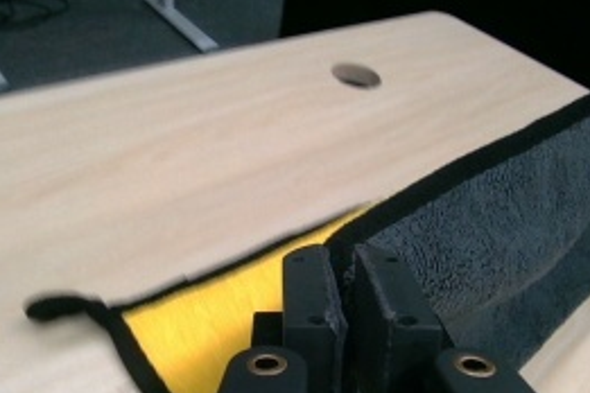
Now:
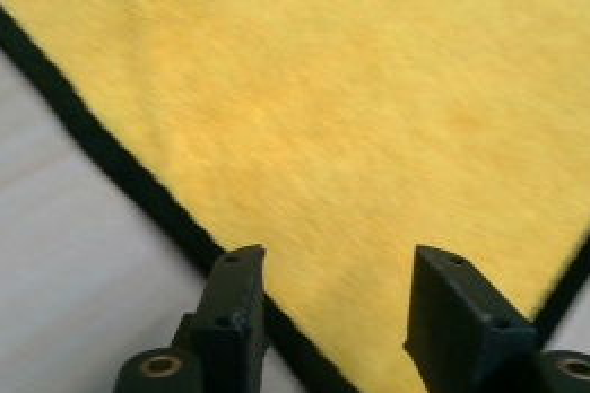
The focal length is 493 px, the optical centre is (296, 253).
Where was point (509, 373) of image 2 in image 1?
on the gripper
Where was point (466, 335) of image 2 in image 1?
on the gripper
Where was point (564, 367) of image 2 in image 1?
on the gripper
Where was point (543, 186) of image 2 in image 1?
out of view
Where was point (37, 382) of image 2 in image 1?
out of view
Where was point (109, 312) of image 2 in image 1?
out of view
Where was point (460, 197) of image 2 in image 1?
out of view
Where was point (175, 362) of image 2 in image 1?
on the gripper
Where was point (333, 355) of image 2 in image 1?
out of view
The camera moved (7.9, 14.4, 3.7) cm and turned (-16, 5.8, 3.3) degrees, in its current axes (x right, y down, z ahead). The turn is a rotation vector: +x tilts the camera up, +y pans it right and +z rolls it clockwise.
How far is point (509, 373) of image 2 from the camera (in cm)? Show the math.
In image 1: it moves with the camera, so can't triangulate
Depth: about 7.4 cm
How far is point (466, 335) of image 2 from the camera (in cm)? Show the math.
In image 1: it moves with the camera, so can't triangulate
Depth: about 7.8 cm
